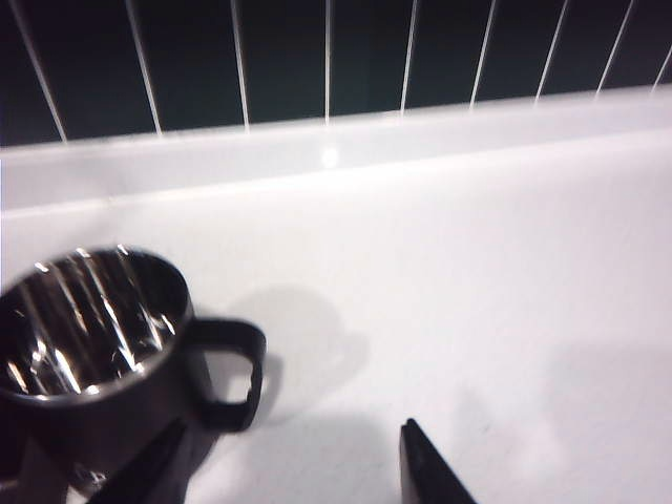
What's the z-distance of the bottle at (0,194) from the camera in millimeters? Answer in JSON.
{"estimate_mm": null}
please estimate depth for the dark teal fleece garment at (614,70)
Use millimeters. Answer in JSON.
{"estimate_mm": null}
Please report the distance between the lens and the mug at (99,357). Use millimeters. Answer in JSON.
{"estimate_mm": 246}
